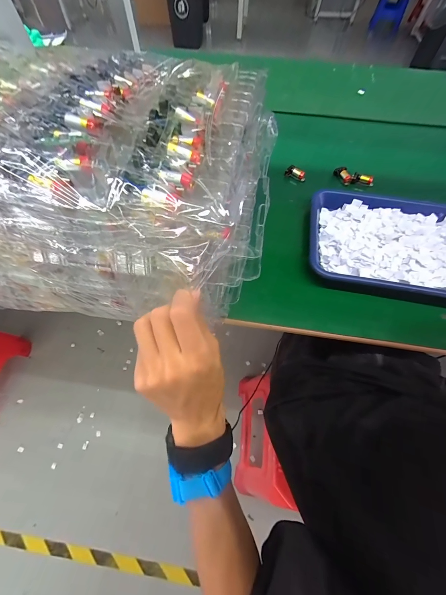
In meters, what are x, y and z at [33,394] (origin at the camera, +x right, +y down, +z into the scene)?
(-0.820, 0.421, 1.057)

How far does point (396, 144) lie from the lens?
0.786 meters

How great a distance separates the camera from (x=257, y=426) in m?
1.008

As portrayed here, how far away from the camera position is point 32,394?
1.058m

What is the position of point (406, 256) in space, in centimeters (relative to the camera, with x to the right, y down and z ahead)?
(35.8, -7.9, 47.6)

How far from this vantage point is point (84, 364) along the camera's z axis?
1128mm

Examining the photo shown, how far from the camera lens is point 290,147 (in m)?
0.769

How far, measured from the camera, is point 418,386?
0.401 metres

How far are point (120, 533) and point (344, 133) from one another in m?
1.540

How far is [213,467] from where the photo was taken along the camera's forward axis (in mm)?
227

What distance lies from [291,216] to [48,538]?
1.300 meters

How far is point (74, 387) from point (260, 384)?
0.830 m

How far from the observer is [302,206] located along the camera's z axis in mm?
603

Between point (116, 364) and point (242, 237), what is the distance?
1060 millimetres

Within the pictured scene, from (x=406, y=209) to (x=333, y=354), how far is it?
14.70 inches

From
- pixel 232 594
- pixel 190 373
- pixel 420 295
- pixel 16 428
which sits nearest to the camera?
pixel 190 373

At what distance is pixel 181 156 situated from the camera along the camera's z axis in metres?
0.213

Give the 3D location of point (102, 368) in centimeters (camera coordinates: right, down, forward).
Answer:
(-55.1, 32.4, 111.7)

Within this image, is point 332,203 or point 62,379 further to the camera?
point 62,379

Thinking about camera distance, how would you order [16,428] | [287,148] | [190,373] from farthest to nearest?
[16,428]
[287,148]
[190,373]

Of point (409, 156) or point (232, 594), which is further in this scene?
point (409, 156)

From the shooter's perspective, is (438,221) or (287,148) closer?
(438,221)

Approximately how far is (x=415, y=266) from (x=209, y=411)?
0.474m
